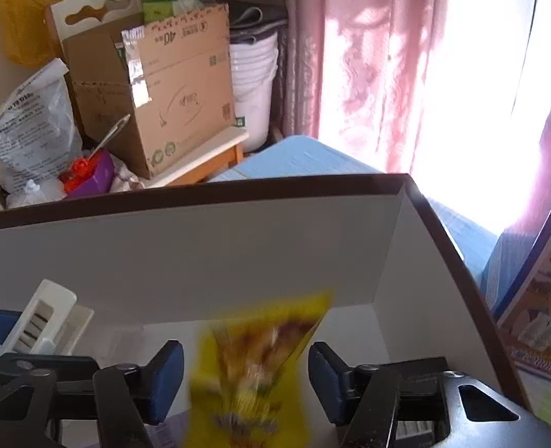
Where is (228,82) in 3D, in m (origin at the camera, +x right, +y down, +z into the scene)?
(-0.139, -0.442, 1.150)

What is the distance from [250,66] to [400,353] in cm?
114.0

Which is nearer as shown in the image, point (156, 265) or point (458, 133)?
point (156, 265)

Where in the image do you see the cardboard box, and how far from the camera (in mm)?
(169,89), 942 mm

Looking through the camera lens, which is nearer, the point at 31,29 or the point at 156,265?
the point at 156,265

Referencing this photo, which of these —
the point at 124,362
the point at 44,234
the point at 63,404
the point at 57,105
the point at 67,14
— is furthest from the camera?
the point at 67,14

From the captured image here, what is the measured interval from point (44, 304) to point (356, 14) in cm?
128.0

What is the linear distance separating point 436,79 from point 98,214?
1157 mm

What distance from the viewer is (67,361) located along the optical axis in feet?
0.46

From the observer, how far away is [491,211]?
51.58 inches

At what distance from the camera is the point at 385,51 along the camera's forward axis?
1171 mm

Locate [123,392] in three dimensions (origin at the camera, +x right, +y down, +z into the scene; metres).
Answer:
(-0.034, 0.037, 0.076)

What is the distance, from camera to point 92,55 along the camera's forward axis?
2.699 feet

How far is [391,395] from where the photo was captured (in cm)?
7.9

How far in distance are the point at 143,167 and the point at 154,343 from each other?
2.607 feet

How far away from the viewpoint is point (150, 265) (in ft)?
0.74

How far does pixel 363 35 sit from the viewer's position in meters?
1.18

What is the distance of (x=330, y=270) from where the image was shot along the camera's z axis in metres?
0.25
